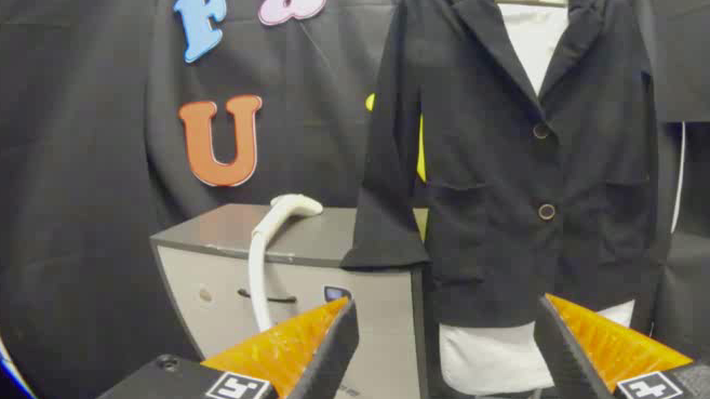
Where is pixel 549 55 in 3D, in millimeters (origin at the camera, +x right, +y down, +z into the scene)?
(270, -239, 403)

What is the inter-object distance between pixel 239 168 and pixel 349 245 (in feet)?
1.82

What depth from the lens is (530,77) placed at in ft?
1.35

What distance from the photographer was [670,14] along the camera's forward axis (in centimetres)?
56.7

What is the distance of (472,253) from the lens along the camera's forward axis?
0.44 meters

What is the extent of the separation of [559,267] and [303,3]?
3.142ft

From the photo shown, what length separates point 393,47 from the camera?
1.595 ft

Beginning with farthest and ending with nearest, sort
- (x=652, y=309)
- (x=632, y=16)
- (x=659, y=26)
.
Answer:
(x=652, y=309), (x=659, y=26), (x=632, y=16)

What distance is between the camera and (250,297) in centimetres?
56.5

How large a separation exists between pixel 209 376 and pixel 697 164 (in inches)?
48.74

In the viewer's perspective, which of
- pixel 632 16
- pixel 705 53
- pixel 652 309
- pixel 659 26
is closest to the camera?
pixel 632 16

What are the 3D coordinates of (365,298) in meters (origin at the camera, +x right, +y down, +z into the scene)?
(0.009, 0.177, 0.524)

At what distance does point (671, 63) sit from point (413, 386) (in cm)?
121.7

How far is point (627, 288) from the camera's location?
390 millimetres

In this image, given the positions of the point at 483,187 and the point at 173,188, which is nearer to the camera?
the point at 483,187

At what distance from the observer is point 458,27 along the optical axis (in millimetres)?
421

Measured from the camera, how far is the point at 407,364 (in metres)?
0.55

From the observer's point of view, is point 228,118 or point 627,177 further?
point 228,118

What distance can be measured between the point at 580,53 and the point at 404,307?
0.52 metres

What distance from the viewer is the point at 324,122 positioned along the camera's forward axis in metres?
0.91

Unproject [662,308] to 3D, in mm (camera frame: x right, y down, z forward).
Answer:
(1002, 487, 788)

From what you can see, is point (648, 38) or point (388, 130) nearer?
point (388, 130)

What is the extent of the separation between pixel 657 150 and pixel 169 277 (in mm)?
913
